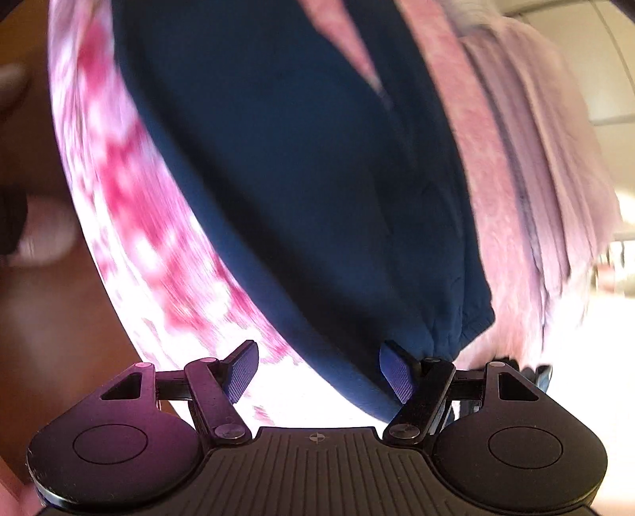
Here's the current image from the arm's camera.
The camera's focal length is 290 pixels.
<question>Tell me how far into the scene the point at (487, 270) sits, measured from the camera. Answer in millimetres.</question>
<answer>Approximately 455 mm</answer>
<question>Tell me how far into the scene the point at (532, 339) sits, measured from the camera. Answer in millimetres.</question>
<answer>Approximately 694 mm</answer>
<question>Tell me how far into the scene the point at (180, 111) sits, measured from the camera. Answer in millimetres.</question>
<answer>Approximately 155 mm</answer>
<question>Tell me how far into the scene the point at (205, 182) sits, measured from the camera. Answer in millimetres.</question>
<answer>Approximately 168 mm</answer>
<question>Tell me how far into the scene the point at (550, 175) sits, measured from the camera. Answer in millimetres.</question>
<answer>Approximately 550 mm</answer>
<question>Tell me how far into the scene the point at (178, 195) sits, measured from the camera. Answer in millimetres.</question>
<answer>Approximately 159 mm</answer>
